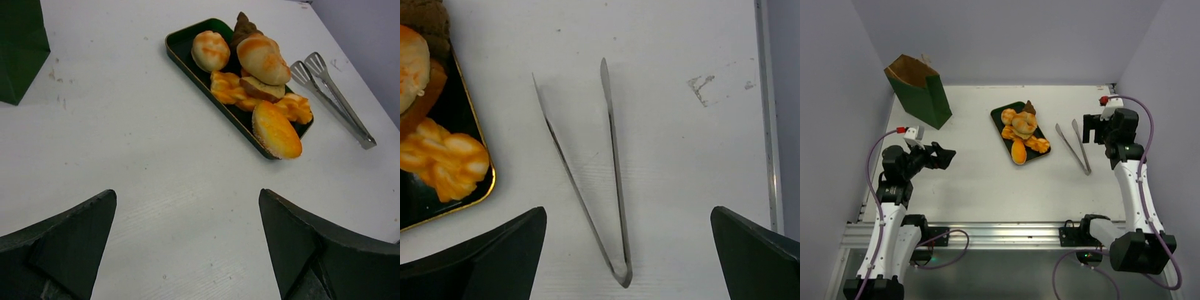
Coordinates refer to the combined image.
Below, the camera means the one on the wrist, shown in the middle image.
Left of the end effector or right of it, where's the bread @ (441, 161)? left
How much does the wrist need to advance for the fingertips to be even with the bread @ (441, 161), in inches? 4.6in
